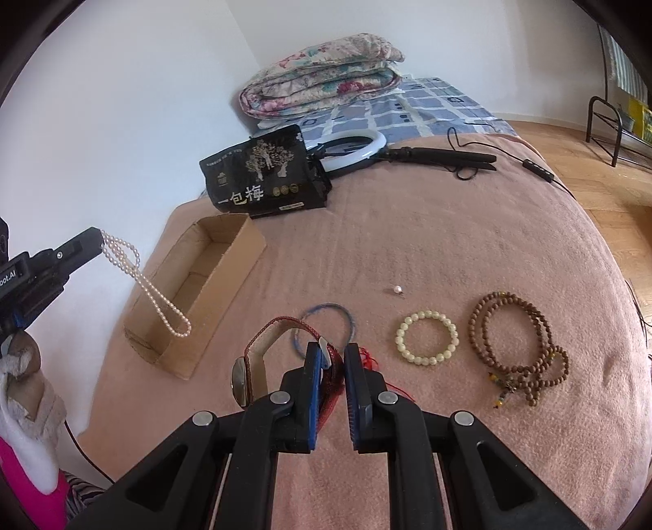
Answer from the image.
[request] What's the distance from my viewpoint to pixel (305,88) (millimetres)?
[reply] 858 mm.
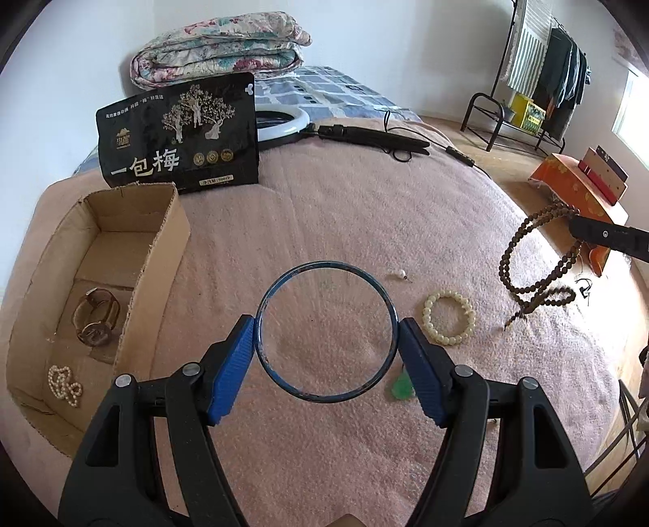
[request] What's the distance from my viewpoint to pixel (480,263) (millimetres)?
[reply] 266 mm.
